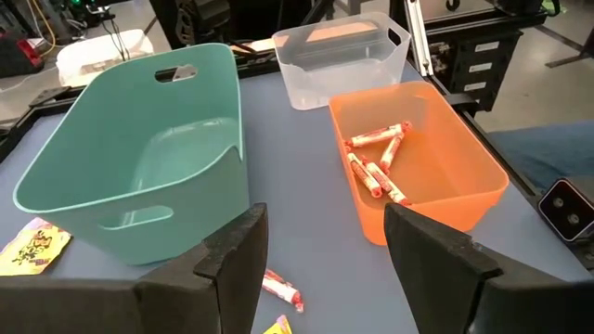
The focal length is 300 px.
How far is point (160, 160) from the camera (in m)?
0.437
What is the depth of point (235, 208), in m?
0.289
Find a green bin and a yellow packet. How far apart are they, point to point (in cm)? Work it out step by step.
Green bin: pixel (139, 159), depth: about 43.5 cm
Yellow packet: pixel (33, 250), depth: about 34.1 cm
Gap across the image: about 13.0 cm
Depth gap = 43.5 - 34.1 = 9.4 cm
Straight-line distance = sqrt(gap across the image^2 + depth gap^2) = sqrt(13.0^2 + 9.4^2) = 16.0 cm
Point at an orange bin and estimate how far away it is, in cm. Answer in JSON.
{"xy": [419, 159], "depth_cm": 36.4}
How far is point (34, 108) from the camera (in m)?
0.600
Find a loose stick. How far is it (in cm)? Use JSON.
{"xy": [281, 289], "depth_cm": 26.5}
